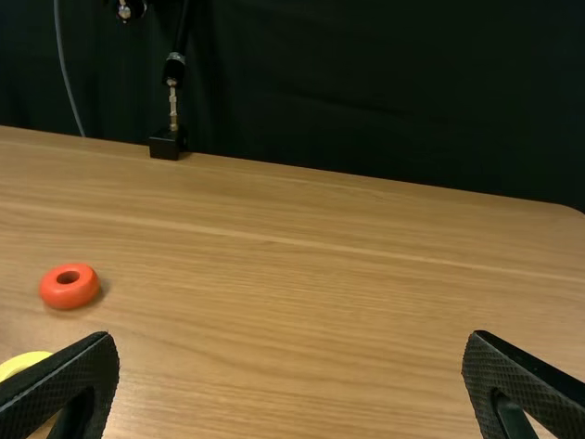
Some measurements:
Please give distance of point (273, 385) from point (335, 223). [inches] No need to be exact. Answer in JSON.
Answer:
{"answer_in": 10}
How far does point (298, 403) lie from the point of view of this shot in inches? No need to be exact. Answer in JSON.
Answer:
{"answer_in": 10}
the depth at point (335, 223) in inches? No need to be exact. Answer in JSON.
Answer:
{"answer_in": 19}
